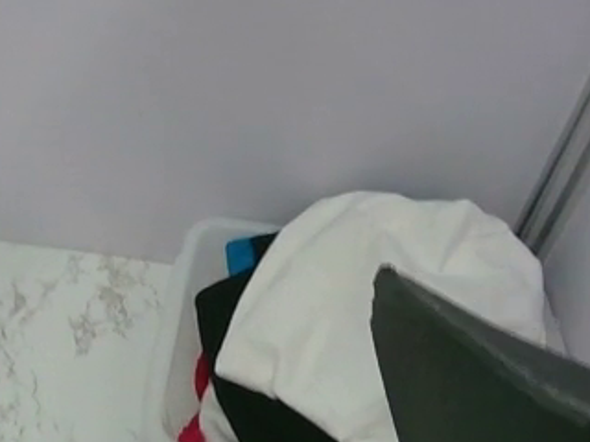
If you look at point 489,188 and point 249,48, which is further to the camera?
point 489,188

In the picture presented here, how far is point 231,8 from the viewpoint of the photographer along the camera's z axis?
0.525m

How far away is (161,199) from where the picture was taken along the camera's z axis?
69.5cm

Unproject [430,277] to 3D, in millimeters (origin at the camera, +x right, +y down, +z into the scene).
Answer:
(102, 43, 587)

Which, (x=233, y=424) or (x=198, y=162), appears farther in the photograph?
(x=198, y=162)

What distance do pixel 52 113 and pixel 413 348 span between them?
552 mm

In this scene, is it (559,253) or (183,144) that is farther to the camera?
(559,253)

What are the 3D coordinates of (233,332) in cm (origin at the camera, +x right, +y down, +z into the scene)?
(-5.3, 9.3, 60.7)

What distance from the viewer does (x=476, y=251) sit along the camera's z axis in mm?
606

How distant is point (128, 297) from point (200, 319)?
0.121 meters

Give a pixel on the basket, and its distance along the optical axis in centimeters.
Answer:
[176,360], 59.7 centimeters

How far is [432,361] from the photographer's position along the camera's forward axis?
0.394ft

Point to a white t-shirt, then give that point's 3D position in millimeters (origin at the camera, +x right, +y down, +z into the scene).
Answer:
[319,308], at (18, 70, 599)

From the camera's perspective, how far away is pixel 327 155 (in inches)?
25.14

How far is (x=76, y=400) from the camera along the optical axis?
65.1cm

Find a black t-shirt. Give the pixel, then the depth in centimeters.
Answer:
[218,302], 65.0 centimeters

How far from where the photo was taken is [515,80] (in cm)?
57.2

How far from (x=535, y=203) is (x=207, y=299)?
0.308 m

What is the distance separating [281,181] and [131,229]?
175mm

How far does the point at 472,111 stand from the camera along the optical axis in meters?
0.597
